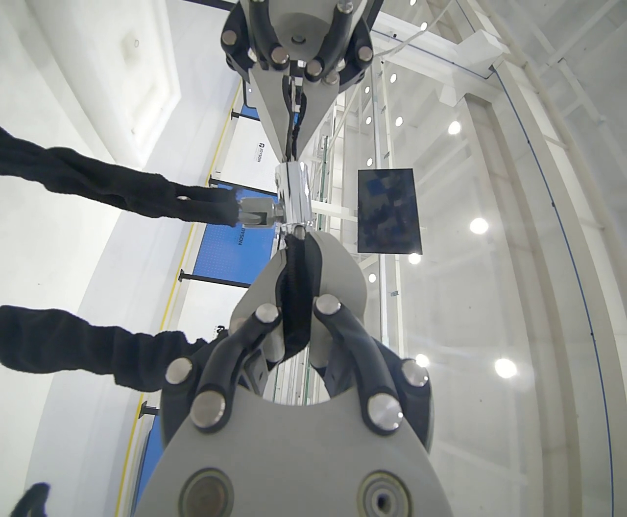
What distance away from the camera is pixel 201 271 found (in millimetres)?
2799

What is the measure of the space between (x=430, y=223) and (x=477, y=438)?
3186mm

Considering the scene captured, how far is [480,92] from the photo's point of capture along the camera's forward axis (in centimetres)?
374.7

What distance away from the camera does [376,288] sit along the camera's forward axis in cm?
410.1

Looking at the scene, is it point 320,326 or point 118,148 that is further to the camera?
point 118,148

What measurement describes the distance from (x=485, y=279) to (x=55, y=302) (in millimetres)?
4194

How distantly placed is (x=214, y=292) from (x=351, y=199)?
3579 mm

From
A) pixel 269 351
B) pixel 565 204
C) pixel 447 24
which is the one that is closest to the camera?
pixel 269 351

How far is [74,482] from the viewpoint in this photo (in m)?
1.222

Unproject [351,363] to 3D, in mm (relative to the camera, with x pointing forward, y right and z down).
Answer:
(72, 12, 34)

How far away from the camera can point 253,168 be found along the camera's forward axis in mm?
3661

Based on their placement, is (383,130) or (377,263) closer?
(377,263)

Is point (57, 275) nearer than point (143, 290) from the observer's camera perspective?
Yes

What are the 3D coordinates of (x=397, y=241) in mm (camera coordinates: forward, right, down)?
(2746, 1013, -125)

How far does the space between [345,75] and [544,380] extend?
13.949 ft

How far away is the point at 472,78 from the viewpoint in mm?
3579

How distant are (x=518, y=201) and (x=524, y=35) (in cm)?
269.0

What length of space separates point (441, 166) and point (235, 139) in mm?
3544

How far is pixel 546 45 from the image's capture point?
2965 mm

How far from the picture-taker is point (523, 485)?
2.434 meters

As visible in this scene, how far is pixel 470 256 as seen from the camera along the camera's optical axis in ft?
11.565

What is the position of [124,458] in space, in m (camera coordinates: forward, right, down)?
(1.857, -1.609, 1.766)

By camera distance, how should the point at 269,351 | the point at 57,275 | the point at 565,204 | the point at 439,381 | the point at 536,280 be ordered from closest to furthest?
the point at 269,351
the point at 57,275
the point at 565,204
the point at 536,280
the point at 439,381
